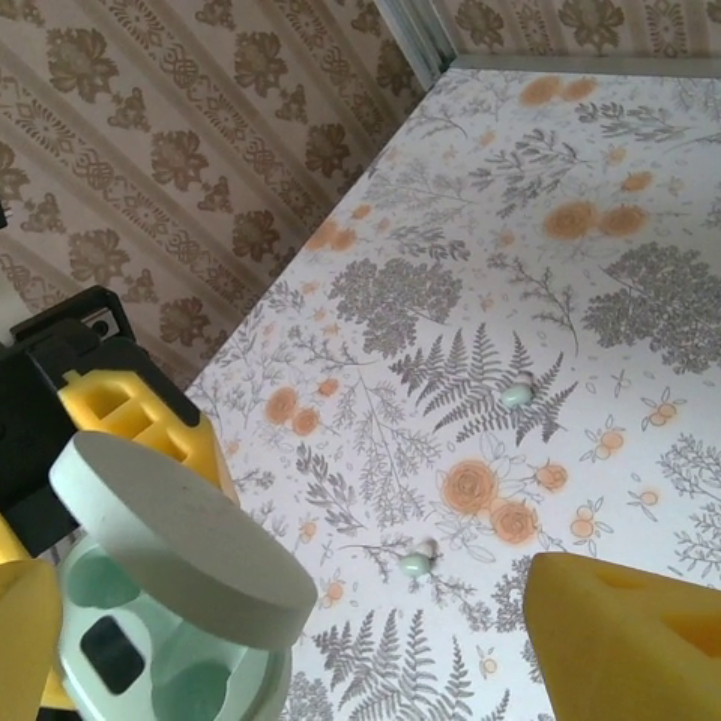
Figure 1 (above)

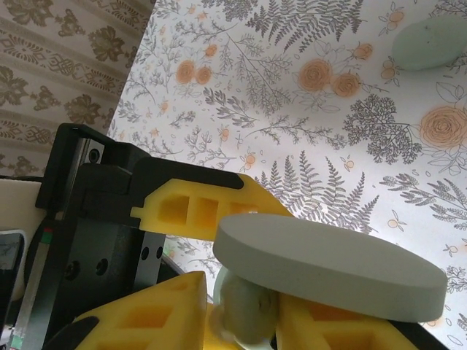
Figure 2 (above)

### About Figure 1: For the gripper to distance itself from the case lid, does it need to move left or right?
right

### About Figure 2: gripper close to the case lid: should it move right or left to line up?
right

